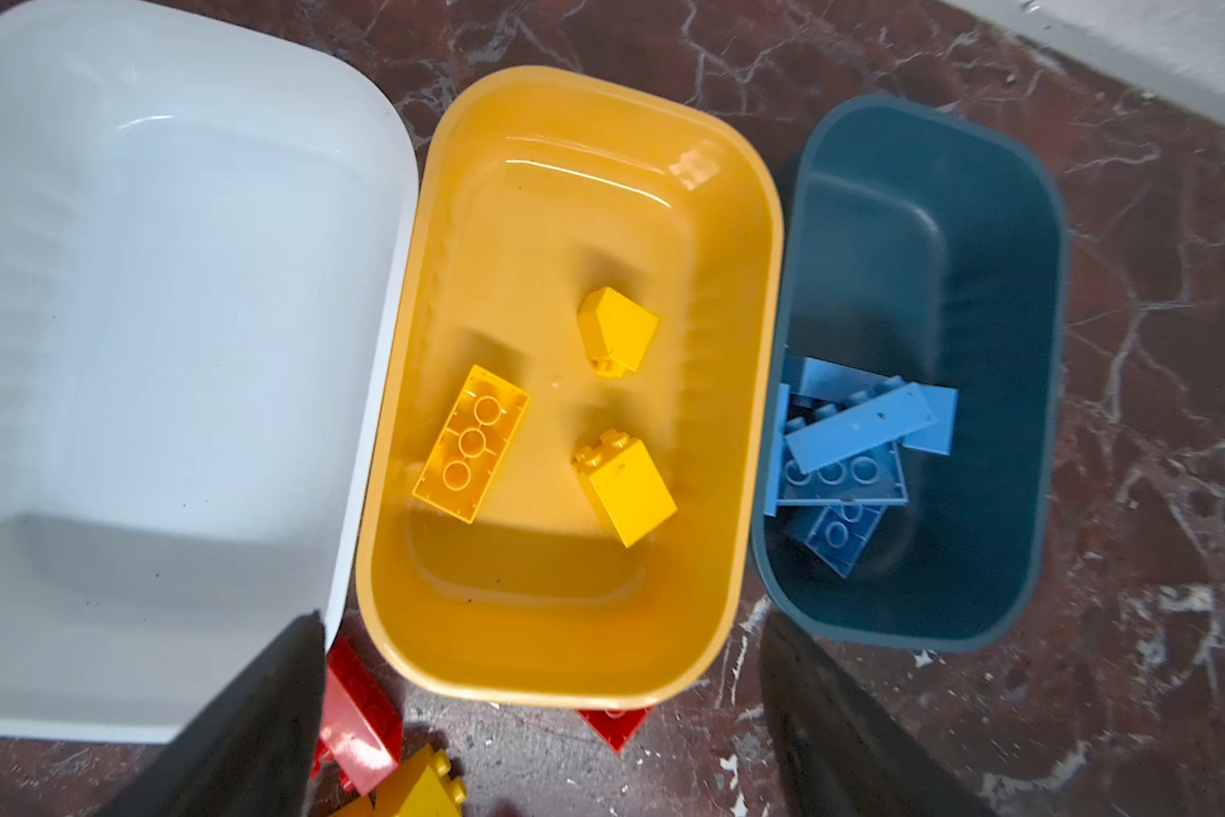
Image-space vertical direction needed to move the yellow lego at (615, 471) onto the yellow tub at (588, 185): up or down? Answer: up
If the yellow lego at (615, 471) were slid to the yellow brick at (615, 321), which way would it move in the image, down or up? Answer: up
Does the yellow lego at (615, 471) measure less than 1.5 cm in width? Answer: Nope.
